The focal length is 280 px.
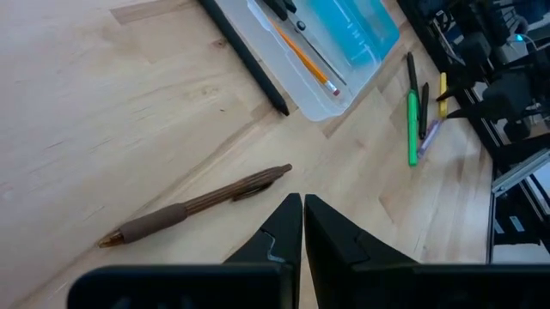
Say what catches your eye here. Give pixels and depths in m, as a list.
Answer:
- orange pencil [311,62]: 0.306 m
- long black pencil [242,57]: 0.245 m
- brown pen [196,209]: 0.173 m

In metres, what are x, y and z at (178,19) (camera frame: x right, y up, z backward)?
(-0.079, 0.110, -0.220)

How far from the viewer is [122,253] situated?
14.3 cm

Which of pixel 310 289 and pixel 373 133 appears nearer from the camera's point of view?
pixel 310 289

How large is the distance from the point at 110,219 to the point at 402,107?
426 mm

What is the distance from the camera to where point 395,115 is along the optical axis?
41.4cm

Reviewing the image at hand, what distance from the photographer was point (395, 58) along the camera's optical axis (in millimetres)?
490

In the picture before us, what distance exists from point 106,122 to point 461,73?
582mm

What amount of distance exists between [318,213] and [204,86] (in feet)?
0.527

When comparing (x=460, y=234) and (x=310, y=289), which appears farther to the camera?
(x=460, y=234)

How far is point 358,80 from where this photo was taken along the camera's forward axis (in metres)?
0.351

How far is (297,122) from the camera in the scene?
0.267 m

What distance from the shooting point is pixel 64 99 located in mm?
152

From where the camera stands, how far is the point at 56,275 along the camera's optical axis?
0.125 metres

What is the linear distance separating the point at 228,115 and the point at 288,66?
4.12 inches

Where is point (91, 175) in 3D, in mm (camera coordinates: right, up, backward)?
(-99, -9, -147)

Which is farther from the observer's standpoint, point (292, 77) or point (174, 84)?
point (292, 77)

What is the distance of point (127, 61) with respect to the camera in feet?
0.595
